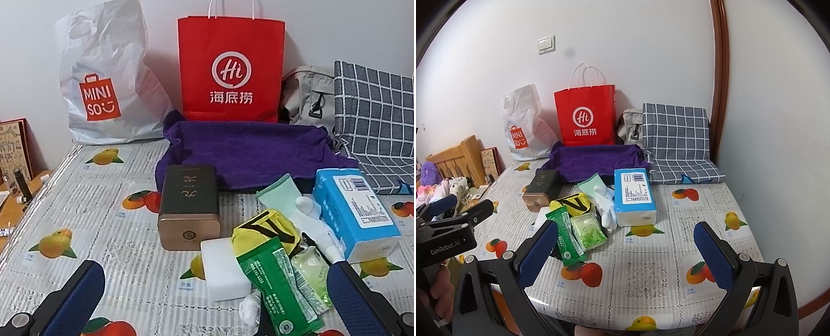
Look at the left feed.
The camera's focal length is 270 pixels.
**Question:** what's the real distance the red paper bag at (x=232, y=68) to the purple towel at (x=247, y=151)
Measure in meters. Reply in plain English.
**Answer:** From the red paper bag at (x=232, y=68) to the purple towel at (x=247, y=151) it is 0.184 meters.

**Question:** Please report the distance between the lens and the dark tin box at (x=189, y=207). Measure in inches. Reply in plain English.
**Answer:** The dark tin box at (x=189, y=207) is at a depth of 13.5 inches.

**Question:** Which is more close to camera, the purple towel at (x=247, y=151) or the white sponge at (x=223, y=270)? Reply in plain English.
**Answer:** For the purple towel at (x=247, y=151) versus the white sponge at (x=223, y=270), closer to the camera is the white sponge.

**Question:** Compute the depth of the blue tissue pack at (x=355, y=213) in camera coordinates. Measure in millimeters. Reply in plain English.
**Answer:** The range from the camera to the blue tissue pack at (x=355, y=213) is 330 millimeters.

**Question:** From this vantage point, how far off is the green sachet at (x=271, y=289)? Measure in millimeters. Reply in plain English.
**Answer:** The green sachet at (x=271, y=289) lies at roughly 267 millimeters from the camera.

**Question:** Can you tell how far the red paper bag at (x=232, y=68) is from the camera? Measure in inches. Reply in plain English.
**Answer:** The camera is separated from the red paper bag at (x=232, y=68) by 21.7 inches.

